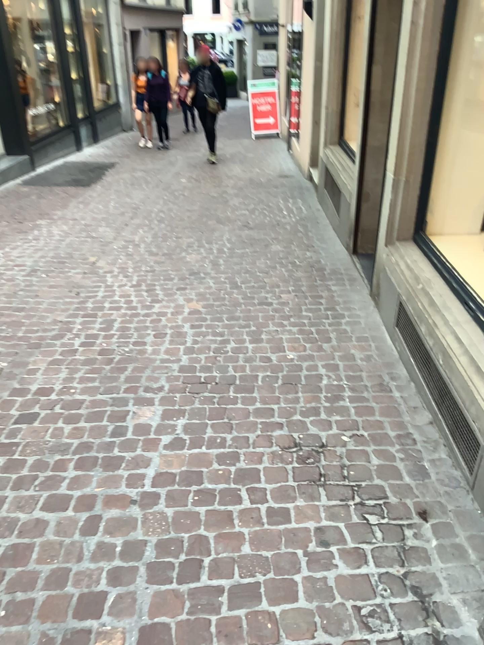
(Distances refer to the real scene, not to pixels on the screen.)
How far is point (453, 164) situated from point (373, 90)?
1126 mm

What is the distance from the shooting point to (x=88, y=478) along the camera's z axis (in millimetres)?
2078

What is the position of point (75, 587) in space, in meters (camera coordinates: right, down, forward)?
(-0.51, 0.83, 1.64)

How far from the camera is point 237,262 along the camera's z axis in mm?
4406

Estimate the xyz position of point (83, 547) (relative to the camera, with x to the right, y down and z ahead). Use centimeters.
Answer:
(-52, 77, 178)

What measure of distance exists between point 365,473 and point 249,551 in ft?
1.87

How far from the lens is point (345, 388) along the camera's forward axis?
2617mm

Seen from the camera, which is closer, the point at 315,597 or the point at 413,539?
the point at 315,597

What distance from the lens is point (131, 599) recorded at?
1.59 m

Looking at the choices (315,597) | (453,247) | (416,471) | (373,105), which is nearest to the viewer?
(315,597)

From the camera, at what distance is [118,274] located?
4230 millimetres

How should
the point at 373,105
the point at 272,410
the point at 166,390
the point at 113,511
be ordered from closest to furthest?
the point at 113,511 → the point at 272,410 → the point at 166,390 → the point at 373,105

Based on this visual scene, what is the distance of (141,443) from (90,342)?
1079 mm

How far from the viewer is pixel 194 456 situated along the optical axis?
7.20ft

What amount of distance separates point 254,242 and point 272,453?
297 cm

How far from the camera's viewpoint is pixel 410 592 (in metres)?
1.58

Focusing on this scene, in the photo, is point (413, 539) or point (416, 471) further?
point (416, 471)

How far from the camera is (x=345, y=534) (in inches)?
70.2

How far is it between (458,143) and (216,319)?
1.71 meters

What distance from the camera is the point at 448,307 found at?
7.79ft

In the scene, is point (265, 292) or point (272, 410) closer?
point (272, 410)

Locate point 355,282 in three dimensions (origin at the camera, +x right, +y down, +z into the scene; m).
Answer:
(0.83, -0.24, 3.89)

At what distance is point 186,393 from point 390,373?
1033 mm
